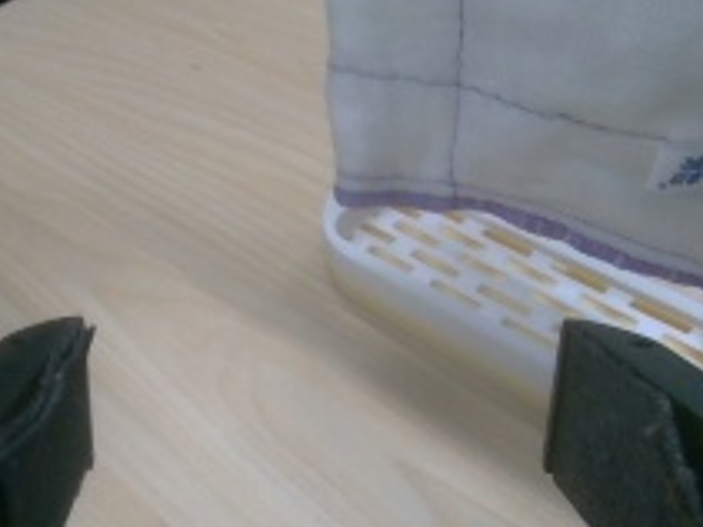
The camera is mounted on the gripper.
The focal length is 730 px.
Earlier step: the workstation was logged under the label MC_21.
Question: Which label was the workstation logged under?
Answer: MC_21

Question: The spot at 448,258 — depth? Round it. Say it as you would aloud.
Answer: thirty centimetres

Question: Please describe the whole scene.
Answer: A pale cloth with thin dark lines and a purple edge hangs over a white slotted rack or tray on a light wood-grain surface. Two dark gripper fingers reach in from the lower left and lower right.

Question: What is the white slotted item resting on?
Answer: It is resting on a light wood-grain surface.

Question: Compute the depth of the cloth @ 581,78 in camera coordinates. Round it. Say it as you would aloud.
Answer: nineteen centimetres

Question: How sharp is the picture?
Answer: The picture is rather soft and slightly blurry, with little fine detail.

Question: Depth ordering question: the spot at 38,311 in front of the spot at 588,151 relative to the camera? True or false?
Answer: false

